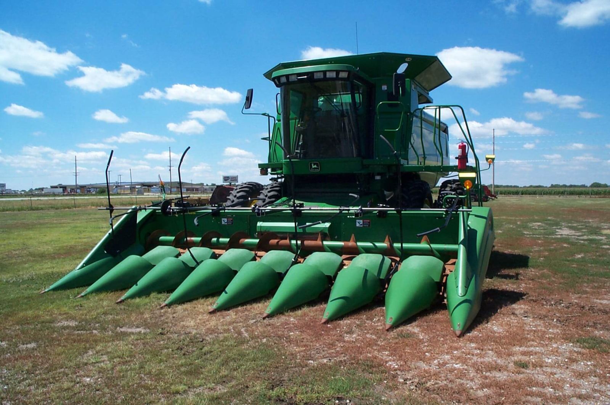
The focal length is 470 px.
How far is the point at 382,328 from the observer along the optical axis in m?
4.40

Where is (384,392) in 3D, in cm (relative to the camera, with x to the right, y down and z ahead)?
(52, 125, 309)

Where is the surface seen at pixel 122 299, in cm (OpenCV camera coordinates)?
(-210, 112, 545)

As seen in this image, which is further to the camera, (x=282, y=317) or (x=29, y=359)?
(x=282, y=317)

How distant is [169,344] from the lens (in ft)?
13.3

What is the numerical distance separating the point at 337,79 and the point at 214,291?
349 cm

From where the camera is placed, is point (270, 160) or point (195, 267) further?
point (270, 160)

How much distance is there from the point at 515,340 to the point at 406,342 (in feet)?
3.01

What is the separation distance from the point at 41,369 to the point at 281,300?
2.23 m

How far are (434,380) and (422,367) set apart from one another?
23cm

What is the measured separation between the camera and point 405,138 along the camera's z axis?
7.74 metres

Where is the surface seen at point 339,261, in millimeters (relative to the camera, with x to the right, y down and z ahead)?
(395, 678, 5469)

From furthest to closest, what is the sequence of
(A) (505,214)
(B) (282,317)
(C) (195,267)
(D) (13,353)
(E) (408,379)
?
(A) (505,214) > (C) (195,267) > (B) (282,317) > (D) (13,353) > (E) (408,379)

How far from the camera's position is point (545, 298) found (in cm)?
548

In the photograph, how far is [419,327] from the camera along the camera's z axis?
439 cm

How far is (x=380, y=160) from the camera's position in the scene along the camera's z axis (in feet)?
23.6

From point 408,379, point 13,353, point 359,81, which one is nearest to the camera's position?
point 408,379

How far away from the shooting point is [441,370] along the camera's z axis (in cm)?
343

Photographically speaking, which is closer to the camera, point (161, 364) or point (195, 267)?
point (161, 364)

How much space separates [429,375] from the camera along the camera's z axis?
3.34m

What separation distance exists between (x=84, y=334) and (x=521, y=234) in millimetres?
11316

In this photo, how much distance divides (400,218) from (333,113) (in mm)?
2786

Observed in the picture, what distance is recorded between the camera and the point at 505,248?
32.9 feet
